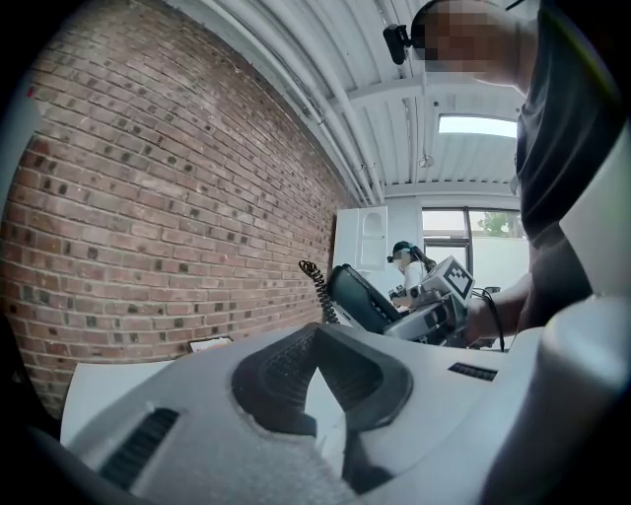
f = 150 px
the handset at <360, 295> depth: 0.20 metres
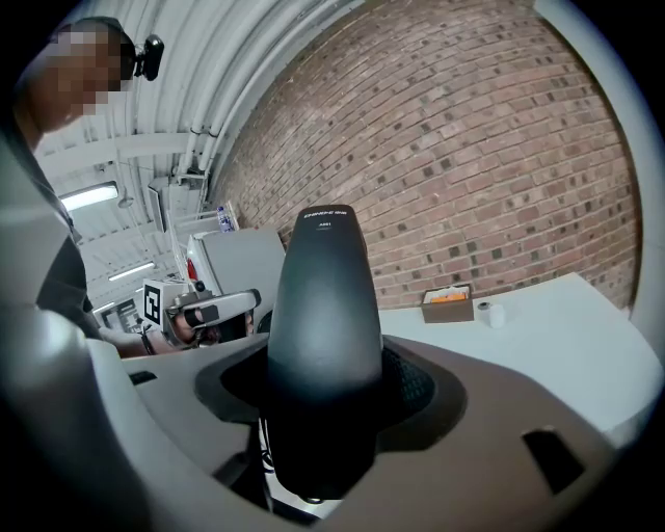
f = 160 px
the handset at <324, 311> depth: 0.08 metres
